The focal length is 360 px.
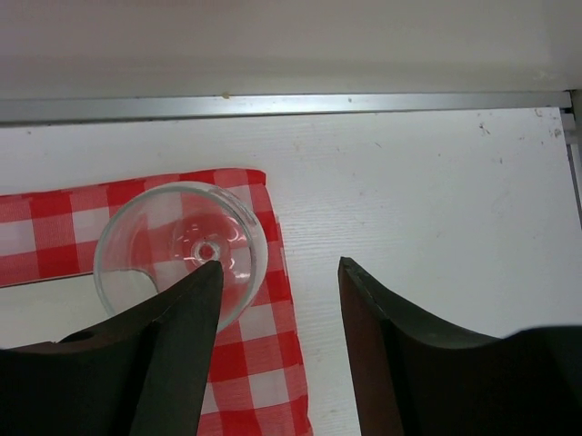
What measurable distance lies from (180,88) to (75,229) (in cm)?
16.3

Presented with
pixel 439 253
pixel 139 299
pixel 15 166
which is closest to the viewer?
pixel 139 299

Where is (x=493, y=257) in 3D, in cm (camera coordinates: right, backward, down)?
(22.5, -40.1, 4.1)

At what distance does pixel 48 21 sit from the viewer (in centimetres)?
23.6

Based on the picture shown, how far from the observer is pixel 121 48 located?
0.272 m

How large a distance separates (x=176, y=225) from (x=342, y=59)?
208 mm

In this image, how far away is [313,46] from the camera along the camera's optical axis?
11.66 inches

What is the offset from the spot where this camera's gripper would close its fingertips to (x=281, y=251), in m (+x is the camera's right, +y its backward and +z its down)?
(-0.006, -0.198, 0.010)

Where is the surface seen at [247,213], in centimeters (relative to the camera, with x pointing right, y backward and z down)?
(-4.1, -32.9, -0.7)

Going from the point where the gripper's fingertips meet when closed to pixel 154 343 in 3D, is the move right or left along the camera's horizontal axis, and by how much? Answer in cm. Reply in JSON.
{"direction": "left", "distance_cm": 2.5}

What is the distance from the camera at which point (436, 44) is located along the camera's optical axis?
0.311m

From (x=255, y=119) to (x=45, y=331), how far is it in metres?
0.270

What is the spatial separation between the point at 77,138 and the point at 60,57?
8.3cm

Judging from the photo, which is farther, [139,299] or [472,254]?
[472,254]

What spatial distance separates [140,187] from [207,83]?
11.7cm

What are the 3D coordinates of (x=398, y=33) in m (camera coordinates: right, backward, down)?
(0.085, -0.287, -0.151)

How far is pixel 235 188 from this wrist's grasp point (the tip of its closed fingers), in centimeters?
20.4

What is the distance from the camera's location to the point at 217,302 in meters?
0.139

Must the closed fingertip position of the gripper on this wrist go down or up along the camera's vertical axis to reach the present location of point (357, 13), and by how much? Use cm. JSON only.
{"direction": "up", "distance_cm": 16.9}

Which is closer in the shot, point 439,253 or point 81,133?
point 81,133

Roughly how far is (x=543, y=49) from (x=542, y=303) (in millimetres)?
271

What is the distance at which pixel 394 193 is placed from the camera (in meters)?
0.387

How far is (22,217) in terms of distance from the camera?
12.36 inches

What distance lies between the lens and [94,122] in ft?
1.126

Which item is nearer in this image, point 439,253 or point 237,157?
point 237,157

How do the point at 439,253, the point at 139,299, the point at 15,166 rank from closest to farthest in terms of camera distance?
the point at 139,299, the point at 15,166, the point at 439,253

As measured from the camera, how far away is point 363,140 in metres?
0.388
